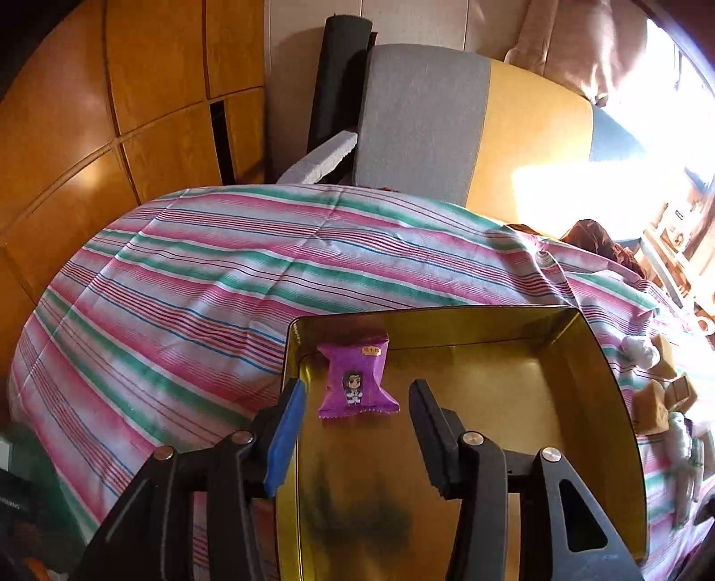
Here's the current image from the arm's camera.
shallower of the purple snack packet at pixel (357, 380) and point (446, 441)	point (446, 441)
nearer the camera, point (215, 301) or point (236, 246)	point (215, 301)
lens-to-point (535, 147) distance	59.0 cm
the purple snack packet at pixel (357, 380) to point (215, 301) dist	18.2 cm
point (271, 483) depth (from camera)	6.2 cm
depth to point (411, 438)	19.1 cm
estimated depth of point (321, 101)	73.6 cm
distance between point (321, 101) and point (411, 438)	100.4 cm
